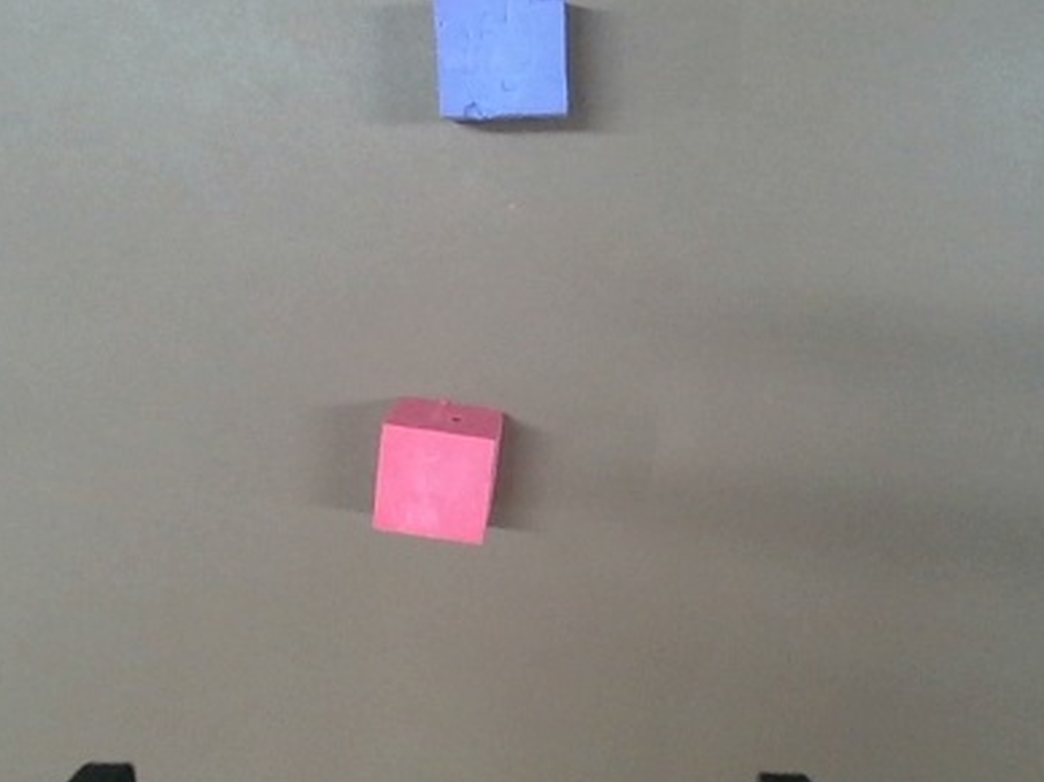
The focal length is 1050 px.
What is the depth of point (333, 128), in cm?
56.2
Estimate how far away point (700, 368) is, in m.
0.586
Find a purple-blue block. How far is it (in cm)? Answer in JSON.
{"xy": [500, 33], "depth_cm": 49.0}
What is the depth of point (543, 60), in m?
0.493
